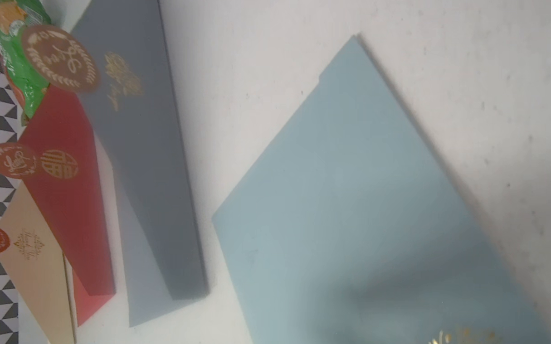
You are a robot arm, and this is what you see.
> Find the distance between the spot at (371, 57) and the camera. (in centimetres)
10.6 cm
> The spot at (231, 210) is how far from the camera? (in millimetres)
153 mm
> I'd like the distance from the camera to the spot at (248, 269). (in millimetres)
140 mm
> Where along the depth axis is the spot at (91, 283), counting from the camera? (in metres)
0.243 m
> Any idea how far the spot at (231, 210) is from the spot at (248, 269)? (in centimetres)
2.9 cm
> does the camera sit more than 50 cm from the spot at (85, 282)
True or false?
false
